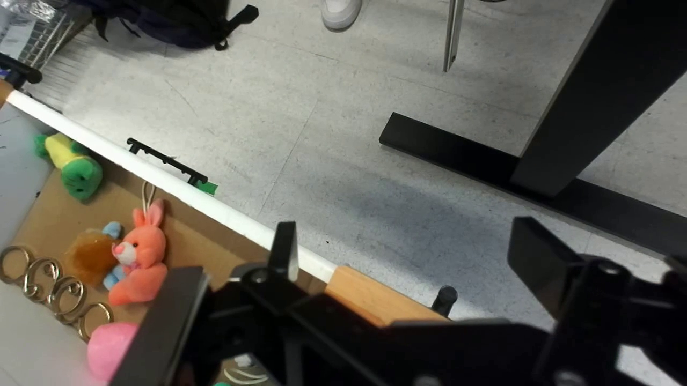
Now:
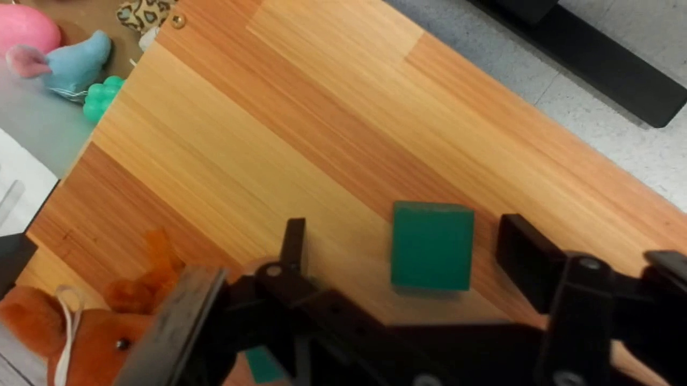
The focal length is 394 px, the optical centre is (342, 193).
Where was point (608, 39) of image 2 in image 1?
[626, 196]
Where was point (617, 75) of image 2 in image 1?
[649, 228]
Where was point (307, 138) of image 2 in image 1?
out of view
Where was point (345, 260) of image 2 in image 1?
out of view
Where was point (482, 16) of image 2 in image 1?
[499, 193]
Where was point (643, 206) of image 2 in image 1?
out of view
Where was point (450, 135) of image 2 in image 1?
out of view
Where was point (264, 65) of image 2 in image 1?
out of view
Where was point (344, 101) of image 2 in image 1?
out of view
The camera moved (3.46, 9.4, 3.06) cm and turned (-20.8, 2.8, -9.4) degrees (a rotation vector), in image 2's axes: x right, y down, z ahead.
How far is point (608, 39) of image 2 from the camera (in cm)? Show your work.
Match in image 1: (626, 196)
Lens distortion: small
With the camera's turn undone = (626, 196) rotated by (20.8, -2.8, 9.4) degrees = (616, 97)
Shift in y = 97 - 39 = 58 px
Pixels from centre = 97 - 193 = -96 px
Depth = (focal length × move down - pixels from centre × move ahead) / shift = (394 × 9.4 - (-96) × 3.06) / 58 = (3703.6 - (-293.76)) / 58 = 3997.36 / 58 = 68.9 cm
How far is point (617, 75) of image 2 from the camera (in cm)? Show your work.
Match in image 1: (649, 228)
Lens distortion: small
With the camera's turn undone = (649, 228) rotated by (20.8, -2.8, 9.4) degrees = (624, 132)
Shift in y = 132 - 75 = 57 px
Pixels from centre = 132 - 193 = -61 px
Depth = (focal length × move down - pixels from centre × move ahead) / shift = (394 × 9.4 - (-61) × 3.06) / 57 = (3703.6 - (-186.66)) / 57 = 3890.26 / 57 = 68.3 cm
